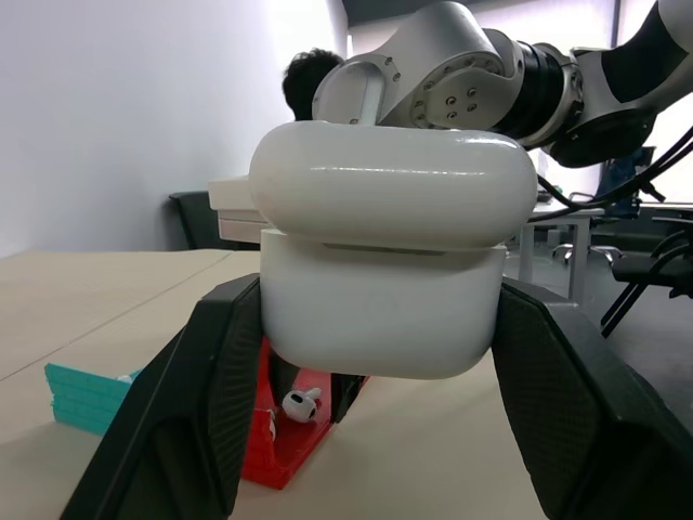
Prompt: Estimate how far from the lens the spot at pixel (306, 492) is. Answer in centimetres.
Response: Maybe 17.6 cm.

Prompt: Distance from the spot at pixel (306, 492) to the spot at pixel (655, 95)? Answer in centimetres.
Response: The distance is about 29.6 cm.

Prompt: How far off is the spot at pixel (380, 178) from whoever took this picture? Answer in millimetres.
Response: Close to 73 mm.

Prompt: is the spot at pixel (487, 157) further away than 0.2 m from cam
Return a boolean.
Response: false

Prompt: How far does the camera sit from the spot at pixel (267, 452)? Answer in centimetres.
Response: It's roughly 17.9 cm from the lens.

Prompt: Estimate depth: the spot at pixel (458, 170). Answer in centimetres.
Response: Approximately 7.2 cm.

